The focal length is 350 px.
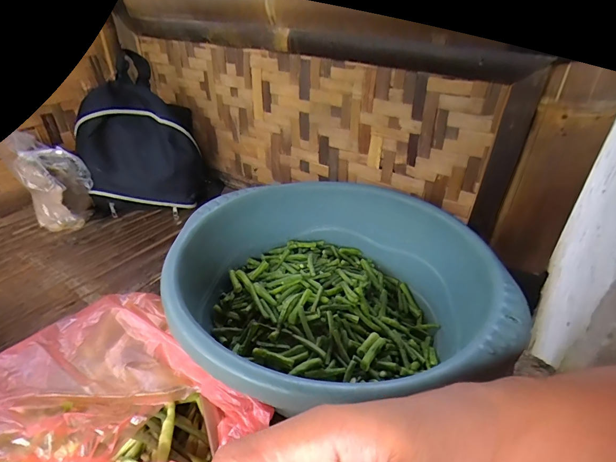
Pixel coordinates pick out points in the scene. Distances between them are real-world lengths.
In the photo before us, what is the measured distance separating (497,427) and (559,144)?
1.382 ft

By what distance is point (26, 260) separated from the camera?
608 millimetres

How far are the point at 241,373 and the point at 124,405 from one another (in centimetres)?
10.3

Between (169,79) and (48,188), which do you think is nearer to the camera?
(48,188)

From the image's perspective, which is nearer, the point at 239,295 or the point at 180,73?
the point at 239,295

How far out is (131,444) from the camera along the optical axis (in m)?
0.29

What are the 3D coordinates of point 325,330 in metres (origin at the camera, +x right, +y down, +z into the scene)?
(0.020, 0.113, 0.400)

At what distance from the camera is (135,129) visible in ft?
2.06

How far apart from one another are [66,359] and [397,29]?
1.947 ft

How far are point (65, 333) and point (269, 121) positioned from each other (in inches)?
20.24

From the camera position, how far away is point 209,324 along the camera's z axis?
0.42 m

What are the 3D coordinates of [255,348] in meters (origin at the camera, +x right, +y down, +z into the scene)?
(-0.056, 0.126, 0.378)

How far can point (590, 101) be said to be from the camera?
1.360 feet

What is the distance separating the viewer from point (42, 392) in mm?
263

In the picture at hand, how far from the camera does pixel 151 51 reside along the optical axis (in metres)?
0.78

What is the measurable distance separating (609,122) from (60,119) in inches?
37.80

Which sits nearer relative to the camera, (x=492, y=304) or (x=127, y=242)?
(x=492, y=304)

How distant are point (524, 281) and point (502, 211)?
12.3cm

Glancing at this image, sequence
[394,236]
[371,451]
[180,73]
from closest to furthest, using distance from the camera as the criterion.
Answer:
1. [371,451]
2. [394,236]
3. [180,73]

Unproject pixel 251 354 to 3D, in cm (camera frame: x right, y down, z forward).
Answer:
(-6.0, 13.2, 37.9)

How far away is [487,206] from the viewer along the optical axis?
543 millimetres

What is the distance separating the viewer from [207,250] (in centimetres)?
43.4

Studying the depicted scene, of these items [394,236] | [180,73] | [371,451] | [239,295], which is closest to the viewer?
[371,451]
